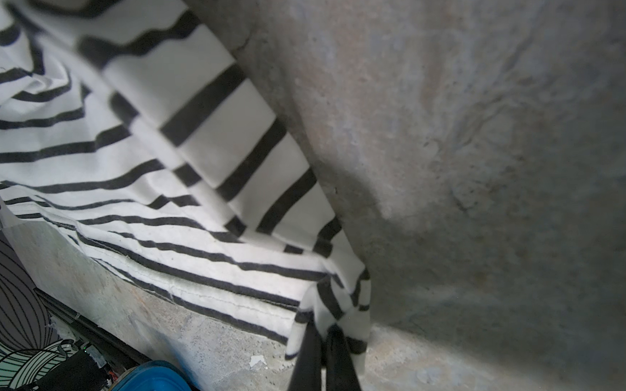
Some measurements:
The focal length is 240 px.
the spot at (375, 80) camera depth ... 0.067 metres.
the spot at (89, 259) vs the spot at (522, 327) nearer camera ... The spot at (522, 327).
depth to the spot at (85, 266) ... 0.285 metres.
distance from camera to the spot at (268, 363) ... 0.155 metres.
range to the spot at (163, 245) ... 0.150 metres.
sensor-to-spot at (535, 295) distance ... 0.066 metres.
